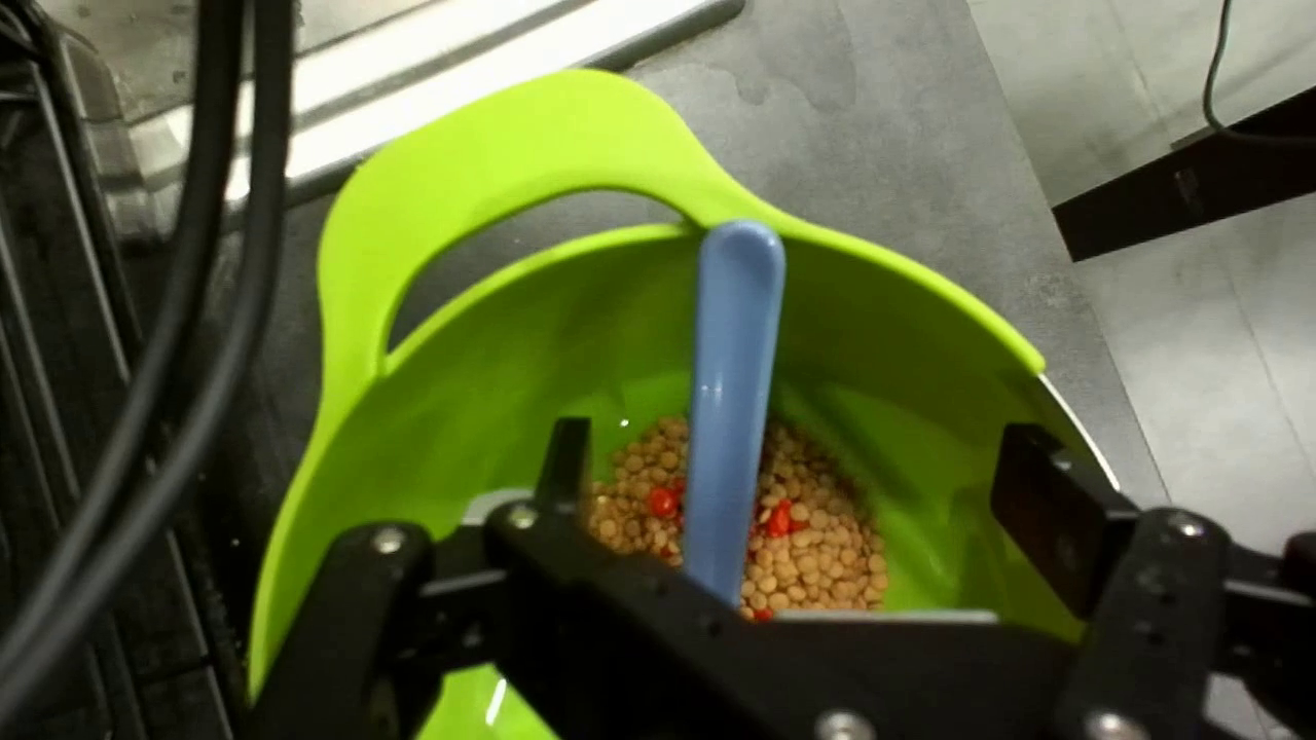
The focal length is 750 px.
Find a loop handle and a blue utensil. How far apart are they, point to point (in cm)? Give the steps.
Loop handle: pixel (504, 154), depth: about 16.1 cm
Blue utensil: pixel (735, 401), depth: about 16.5 cm
Offset in the image plane: about 7.3 cm
Depth offset = 16.5 - 16.1 = 0.4 cm
Distance = sqrt(offset in the image plane^2 + depth offset^2) = sqrt(7.3^2 + 0.4^2) = 7.3 cm
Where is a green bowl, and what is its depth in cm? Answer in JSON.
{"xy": [494, 371], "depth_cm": 19.1}
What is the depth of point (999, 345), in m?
0.152
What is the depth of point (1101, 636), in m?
0.083
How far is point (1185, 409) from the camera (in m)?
1.117
